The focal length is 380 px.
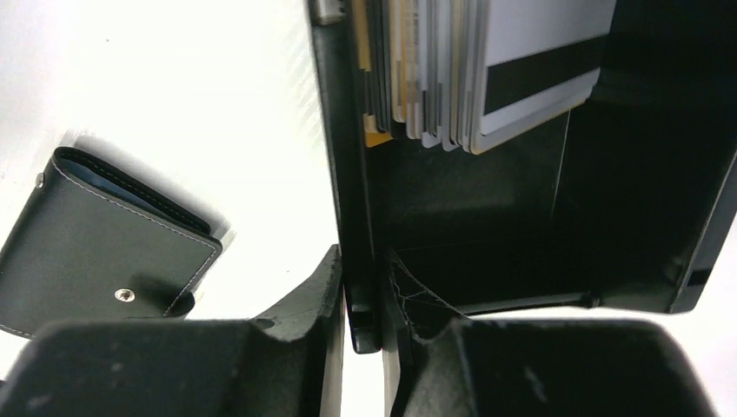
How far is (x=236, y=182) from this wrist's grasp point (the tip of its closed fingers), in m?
0.073

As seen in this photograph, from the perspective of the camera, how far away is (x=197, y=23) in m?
0.144

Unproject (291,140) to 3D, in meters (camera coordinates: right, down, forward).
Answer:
(-0.034, -0.032, 0.171)

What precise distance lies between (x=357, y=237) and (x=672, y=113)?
0.118 metres

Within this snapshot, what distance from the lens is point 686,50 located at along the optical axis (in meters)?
0.123

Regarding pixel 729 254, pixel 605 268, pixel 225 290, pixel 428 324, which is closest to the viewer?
pixel 428 324

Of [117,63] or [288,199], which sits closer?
[117,63]

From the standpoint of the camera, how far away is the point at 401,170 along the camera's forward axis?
179 mm

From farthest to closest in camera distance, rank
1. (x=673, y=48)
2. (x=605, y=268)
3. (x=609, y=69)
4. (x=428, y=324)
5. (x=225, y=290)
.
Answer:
1. (x=225, y=290)
2. (x=605, y=268)
3. (x=609, y=69)
4. (x=673, y=48)
5. (x=428, y=324)

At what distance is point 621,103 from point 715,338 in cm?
23.9

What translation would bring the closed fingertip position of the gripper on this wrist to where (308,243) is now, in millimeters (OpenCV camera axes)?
(-29, 1, 50)

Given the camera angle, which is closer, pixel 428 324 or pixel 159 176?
pixel 428 324

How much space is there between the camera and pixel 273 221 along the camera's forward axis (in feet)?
0.625

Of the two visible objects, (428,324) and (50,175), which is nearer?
(428,324)

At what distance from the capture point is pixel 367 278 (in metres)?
0.120

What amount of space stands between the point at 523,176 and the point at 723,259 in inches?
6.10

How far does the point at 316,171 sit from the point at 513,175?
0.323ft

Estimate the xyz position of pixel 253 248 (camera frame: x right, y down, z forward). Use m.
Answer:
(-0.060, 0.021, 0.198)

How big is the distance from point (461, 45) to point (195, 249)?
147 millimetres

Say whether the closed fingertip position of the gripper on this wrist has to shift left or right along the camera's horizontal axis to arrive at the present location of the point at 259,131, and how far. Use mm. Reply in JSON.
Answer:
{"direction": "left", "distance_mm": 46}

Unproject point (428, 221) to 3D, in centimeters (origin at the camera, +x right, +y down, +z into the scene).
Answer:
(3.2, 0.6, 19.7)

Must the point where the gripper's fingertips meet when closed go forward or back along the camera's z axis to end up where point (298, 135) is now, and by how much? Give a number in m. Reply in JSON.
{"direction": "forward", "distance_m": 0.020}

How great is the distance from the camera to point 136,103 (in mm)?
157

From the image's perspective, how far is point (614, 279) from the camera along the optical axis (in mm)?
165

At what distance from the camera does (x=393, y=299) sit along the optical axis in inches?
3.53

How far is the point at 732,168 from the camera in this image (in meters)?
0.116

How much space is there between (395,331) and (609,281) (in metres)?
0.144
